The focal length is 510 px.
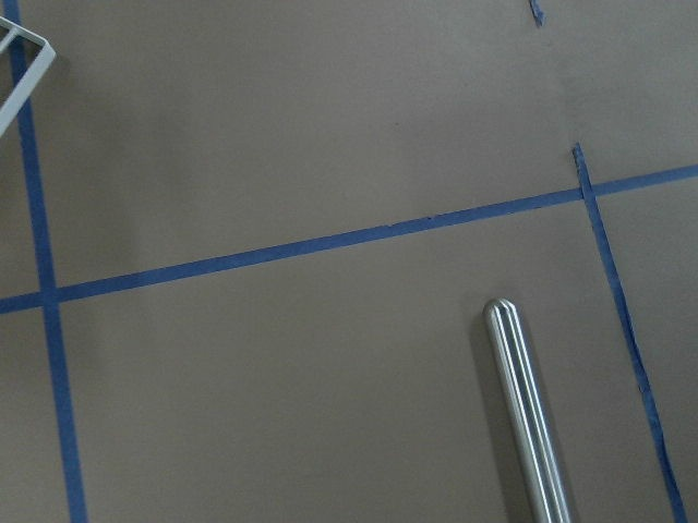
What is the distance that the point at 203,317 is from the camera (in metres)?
0.341

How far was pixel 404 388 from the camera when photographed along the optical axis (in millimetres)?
355

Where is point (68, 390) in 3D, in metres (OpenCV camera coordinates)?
(-0.178, 0.080, 0.321)

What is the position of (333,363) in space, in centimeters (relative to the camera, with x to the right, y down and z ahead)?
(-1.1, 6.8, 35.0)

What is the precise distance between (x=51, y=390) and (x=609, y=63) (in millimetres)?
490

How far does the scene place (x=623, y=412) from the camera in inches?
14.91

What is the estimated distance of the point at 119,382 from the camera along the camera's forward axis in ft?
1.071

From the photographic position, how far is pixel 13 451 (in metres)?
0.310

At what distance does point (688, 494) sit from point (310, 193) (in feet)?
1.183

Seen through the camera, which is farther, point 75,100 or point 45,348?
point 75,100

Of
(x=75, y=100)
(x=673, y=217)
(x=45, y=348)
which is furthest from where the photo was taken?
(x=673, y=217)

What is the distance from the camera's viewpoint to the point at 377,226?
0.371 metres

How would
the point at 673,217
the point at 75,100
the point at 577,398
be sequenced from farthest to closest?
the point at 673,217 → the point at 577,398 → the point at 75,100

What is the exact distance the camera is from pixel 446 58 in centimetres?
40.3

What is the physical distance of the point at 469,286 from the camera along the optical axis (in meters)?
0.375

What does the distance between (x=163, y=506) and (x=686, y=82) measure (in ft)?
1.732

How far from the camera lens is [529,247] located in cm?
38.8

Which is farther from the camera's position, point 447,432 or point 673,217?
point 673,217

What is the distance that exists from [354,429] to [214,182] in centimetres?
19.7

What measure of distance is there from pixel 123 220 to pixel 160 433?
0.143 m

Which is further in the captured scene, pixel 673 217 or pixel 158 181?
pixel 673 217

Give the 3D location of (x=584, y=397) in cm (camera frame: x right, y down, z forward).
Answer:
(17.4, 9.8, 37.5)

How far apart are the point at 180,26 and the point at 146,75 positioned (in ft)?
0.151
